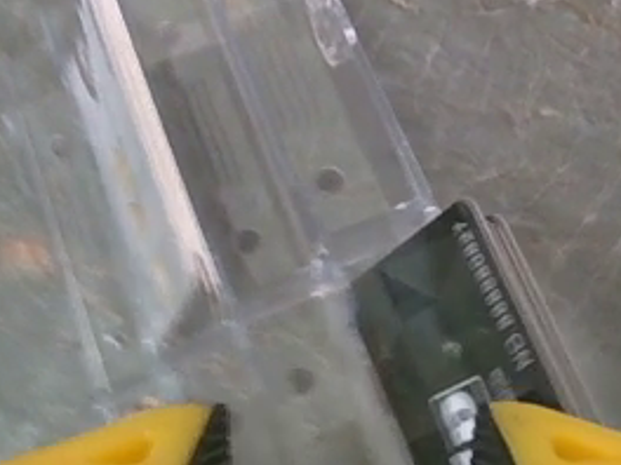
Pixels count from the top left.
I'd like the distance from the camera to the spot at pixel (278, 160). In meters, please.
Depth: 0.285 meters.

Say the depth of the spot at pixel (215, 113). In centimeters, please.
Approximately 29.0 centimeters.

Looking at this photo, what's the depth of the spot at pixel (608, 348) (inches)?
About 10.4 inches from the camera.

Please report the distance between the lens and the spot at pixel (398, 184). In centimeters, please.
Maybe 27.9 centimeters.

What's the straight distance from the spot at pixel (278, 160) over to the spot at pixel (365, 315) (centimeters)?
About 10.3 centimeters, straight-line.

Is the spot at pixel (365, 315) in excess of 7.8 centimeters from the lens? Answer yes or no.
Yes.

